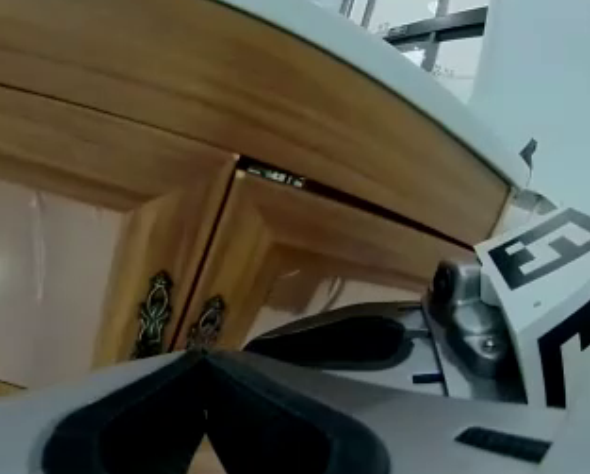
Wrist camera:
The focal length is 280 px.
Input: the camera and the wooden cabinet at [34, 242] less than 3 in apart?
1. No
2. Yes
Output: 1. No
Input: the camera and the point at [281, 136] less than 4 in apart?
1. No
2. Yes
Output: 1. No
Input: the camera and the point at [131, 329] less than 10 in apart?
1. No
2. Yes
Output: 2. Yes
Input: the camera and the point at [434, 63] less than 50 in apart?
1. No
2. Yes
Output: 1. No
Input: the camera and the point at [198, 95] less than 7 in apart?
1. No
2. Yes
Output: 2. Yes
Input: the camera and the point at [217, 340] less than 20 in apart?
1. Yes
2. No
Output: 1. Yes
